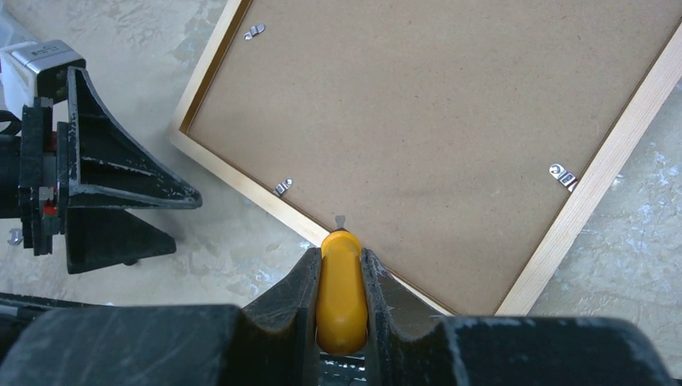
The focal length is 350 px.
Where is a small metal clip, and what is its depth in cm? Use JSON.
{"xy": [560, 173], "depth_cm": 22.0}
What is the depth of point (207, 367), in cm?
3.1
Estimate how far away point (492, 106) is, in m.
0.24
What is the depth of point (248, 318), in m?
0.04
